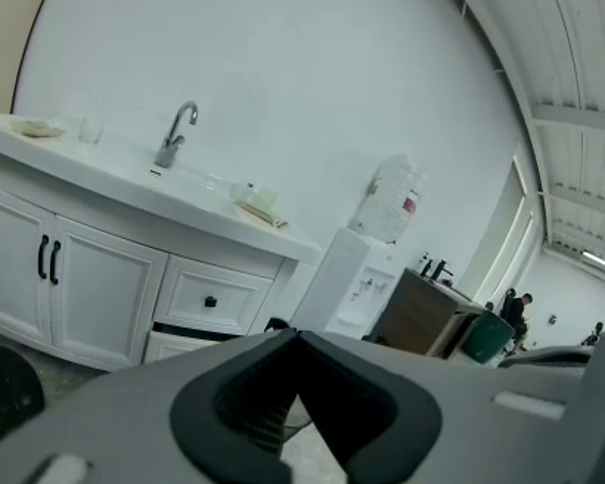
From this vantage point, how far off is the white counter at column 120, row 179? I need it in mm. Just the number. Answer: 340
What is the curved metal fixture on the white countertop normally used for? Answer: Running water into the sink
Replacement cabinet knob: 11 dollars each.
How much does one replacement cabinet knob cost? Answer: 11 dollars
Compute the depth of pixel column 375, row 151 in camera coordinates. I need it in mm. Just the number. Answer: 1136
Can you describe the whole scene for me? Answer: The view is tilted and looks past a dark gripper at a room with plain white walls. A white vanity with cabinet doors, a drawer and a chrome tap stands on the left, with a few small items on top. Further right are a white stand with a large clear bottle on it, some brown furniture, a green container and a person in the background.
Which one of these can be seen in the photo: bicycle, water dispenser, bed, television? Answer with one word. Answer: Dispenser
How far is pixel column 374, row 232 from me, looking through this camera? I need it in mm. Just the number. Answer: 1110
